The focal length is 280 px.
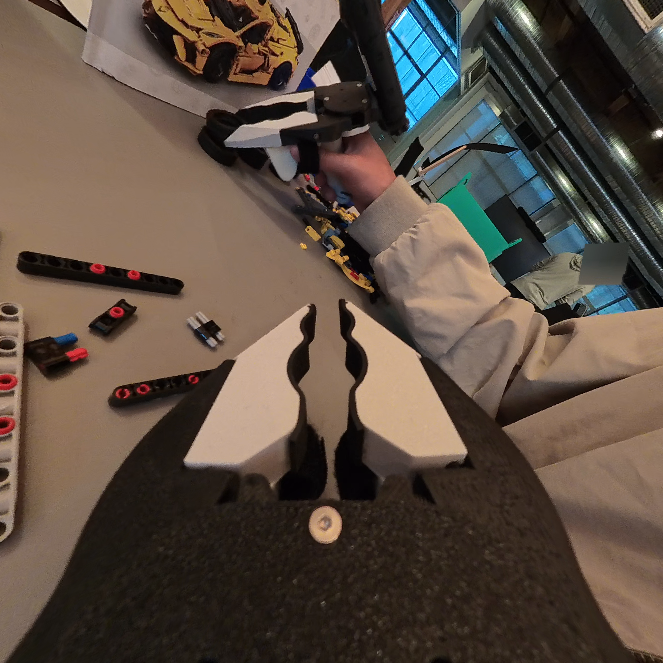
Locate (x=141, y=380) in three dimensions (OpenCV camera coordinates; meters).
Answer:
(-0.096, 0.025, 0.141)

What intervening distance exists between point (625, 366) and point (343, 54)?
1523 millimetres

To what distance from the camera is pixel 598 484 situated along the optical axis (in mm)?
228

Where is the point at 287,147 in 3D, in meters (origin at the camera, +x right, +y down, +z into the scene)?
(-0.048, -0.200, 0.302)

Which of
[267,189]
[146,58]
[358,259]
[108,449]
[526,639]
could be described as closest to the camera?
[526,639]

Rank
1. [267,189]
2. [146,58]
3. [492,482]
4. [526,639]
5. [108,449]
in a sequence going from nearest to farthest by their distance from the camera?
1. [526,639]
2. [492,482]
3. [108,449]
4. [146,58]
5. [267,189]

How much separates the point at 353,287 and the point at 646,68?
3.908 m

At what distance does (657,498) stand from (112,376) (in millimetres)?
363

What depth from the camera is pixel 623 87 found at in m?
3.229

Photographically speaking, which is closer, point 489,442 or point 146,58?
point 489,442

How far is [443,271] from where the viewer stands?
0.343 m

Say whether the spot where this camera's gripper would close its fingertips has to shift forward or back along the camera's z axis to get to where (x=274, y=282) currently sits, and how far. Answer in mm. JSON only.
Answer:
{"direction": "forward", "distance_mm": 116}

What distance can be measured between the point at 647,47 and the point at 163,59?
12.834ft

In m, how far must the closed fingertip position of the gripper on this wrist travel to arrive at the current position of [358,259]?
0.294

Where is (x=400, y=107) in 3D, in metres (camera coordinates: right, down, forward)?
(0.071, -0.232, 0.288)

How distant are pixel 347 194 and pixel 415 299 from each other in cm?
16.2

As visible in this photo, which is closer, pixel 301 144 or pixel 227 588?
pixel 227 588

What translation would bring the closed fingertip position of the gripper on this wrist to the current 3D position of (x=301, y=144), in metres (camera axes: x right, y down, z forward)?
(-0.032, -0.184, 0.142)

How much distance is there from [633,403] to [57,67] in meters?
0.547

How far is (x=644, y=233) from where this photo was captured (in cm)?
397.0

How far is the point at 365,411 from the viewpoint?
0.250 feet

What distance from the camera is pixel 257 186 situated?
1.151 feet

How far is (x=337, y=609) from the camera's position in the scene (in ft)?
0.133

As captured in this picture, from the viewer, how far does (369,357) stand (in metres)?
0.097

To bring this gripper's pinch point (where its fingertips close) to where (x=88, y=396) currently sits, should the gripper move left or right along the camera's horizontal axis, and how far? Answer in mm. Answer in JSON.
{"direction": "left", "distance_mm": 107}

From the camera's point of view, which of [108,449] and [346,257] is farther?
[346,257]

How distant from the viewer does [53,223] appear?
0.151 m
